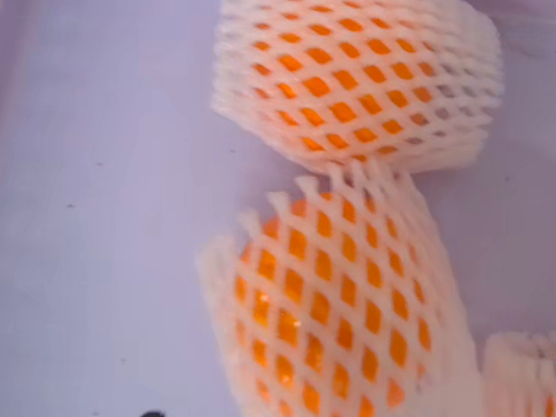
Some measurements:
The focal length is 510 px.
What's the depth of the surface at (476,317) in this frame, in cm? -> roughly 17.9 cm
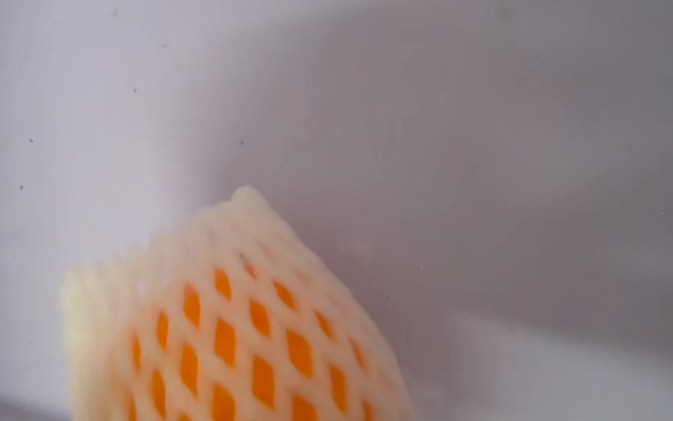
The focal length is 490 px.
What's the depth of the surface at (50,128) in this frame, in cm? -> roughly 15.0 cm
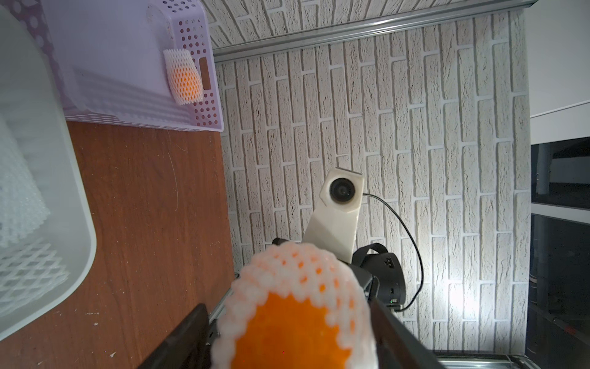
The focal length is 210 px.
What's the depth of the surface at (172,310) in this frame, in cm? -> roughly 40.5 cm
